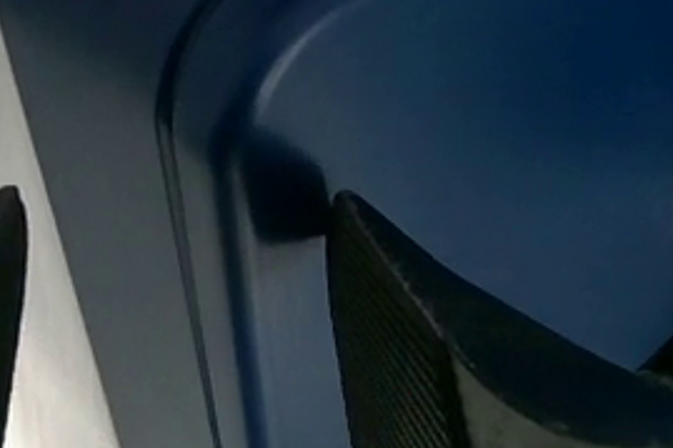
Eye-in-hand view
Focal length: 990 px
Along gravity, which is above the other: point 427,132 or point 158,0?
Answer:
point 427,132
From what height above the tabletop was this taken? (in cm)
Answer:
14.9
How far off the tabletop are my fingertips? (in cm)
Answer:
5.1
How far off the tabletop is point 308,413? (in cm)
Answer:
6.4
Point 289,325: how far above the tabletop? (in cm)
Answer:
6.4
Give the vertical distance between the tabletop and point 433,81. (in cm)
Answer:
6.4
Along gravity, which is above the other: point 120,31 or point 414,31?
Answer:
point 414,31
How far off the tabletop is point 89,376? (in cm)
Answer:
0.0
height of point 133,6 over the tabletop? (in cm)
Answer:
3.8
